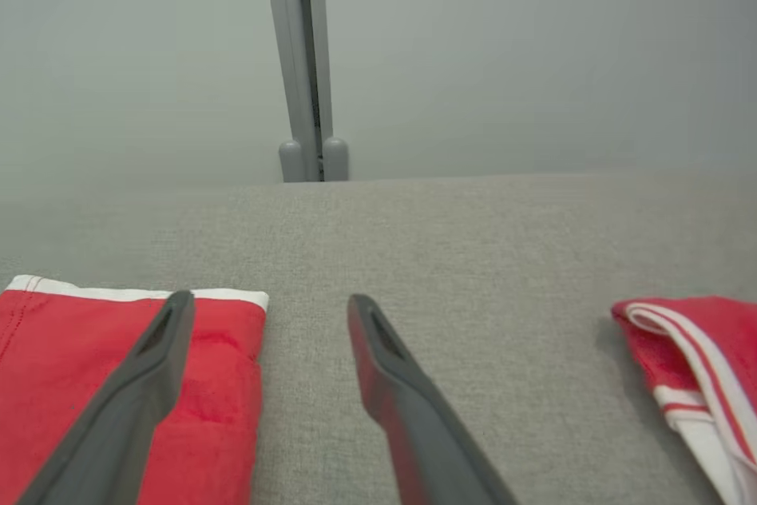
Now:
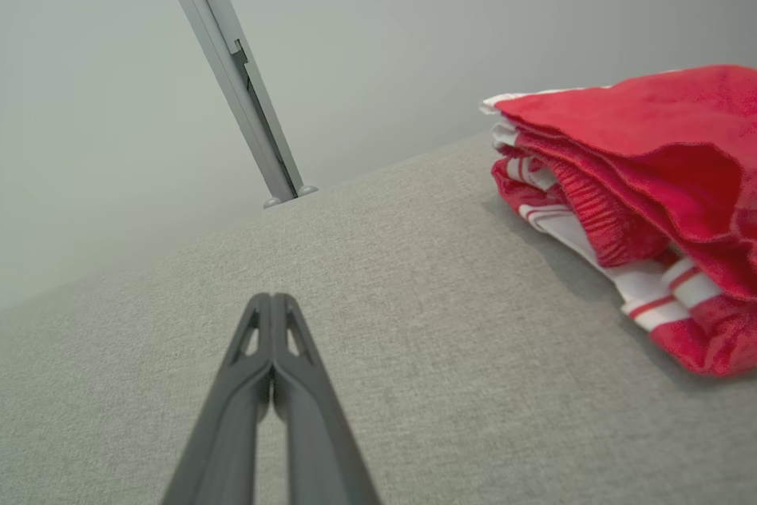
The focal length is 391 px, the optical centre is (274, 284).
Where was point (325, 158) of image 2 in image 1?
[368, 113]
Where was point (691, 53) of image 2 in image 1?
out of view
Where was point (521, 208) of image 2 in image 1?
[660, 389]
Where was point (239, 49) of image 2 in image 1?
out of view
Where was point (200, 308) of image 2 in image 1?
hidden
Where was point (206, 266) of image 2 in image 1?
[215, 273]
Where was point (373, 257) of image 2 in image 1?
[443, 362]
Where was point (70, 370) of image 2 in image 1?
hidden
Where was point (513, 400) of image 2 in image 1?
out of view
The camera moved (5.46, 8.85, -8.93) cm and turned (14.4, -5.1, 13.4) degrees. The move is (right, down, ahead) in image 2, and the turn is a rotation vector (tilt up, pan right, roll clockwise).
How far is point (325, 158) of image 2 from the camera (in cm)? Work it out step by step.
In image 1: (368, 113)
Lens distortion: small
Without the rotation = (368, 113) rotated by (-14.4, 5.1, -13.4) degrees = (367, 198)
Parallax in x = 367 − 325 = 42 px
Pixels from centre = 367 − 274 = 93 px
Depth = (focal length × move right − pixels from centre × move ahead) / parallax = (391 × 5.46 − 93 × (-8.93)) / 42 = (2134.86 − (-830.49)) / 42 = 2965.35 / 42 = 70.6 cm
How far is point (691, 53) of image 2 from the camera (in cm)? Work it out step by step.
In image 1: out of view, so can't triangulate
Estimated depth ≈ 53.3 cm
